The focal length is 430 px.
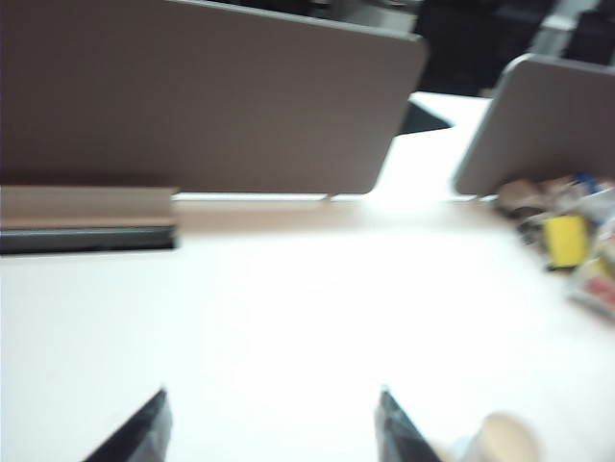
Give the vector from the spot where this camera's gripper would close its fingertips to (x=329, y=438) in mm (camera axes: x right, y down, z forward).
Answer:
(25, 210, 433)

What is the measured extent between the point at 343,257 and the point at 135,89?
44.0 centimetres

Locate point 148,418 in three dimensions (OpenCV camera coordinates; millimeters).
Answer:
(-33, 37, 87)

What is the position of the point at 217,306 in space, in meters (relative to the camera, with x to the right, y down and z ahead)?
(-0.146, 0.110, 0.648)

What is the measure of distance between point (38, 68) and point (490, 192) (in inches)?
37.15

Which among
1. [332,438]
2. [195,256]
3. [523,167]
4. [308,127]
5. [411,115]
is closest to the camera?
[332,438]

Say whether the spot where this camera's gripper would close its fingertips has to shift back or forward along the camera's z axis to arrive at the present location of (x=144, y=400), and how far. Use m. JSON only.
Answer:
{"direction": "forward", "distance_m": 0.417}

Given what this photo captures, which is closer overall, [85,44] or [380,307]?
[85,44]

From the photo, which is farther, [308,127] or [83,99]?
[308,127]

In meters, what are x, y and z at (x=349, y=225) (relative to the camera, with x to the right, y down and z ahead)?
(0.069, -0.013, 0.894)

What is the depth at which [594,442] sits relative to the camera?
611 millimetres

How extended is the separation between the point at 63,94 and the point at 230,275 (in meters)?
0.356

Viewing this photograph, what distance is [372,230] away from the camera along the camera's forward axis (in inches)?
35.43

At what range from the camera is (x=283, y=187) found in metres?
0.868

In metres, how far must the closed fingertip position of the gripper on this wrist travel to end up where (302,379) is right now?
0.512

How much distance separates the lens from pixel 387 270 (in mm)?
806

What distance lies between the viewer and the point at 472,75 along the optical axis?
8.664 feet

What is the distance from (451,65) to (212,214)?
2212mm

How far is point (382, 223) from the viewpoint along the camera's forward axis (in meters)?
0.929

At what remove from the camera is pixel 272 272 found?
732 millimetres

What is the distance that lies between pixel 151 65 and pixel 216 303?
1.185 feet

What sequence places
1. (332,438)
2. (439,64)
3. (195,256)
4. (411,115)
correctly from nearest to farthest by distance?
1. (332,438)
2. (195,256)
3. (411,115)
4. (439,64)

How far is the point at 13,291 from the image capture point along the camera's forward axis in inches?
23.24

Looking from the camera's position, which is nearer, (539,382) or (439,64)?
(539,382)

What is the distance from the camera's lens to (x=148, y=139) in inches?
28.03

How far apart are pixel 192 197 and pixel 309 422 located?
1.615ft

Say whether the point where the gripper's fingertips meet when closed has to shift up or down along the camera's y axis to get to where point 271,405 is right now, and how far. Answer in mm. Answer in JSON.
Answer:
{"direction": "down", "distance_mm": 178}
